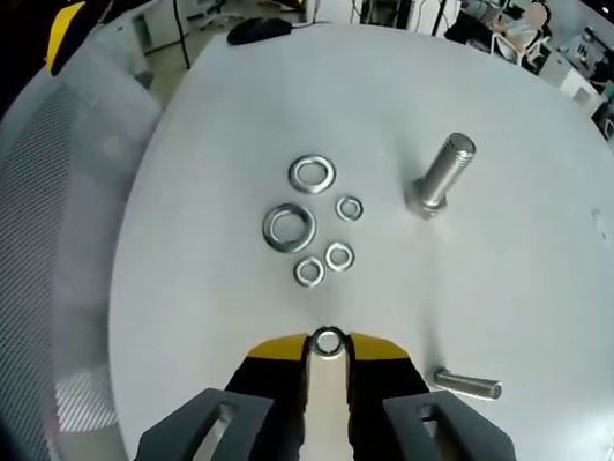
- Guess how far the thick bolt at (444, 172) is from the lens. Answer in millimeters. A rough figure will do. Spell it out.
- One hundred twenty-eight millimetres
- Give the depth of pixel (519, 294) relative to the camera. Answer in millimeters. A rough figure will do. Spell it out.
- One hundred thirty-five millimetres
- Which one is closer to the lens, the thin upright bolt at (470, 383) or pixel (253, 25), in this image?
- The thin upright bolt at (470, 383)
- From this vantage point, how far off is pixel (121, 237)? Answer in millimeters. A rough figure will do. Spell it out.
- One hundred sixty-six millimetres
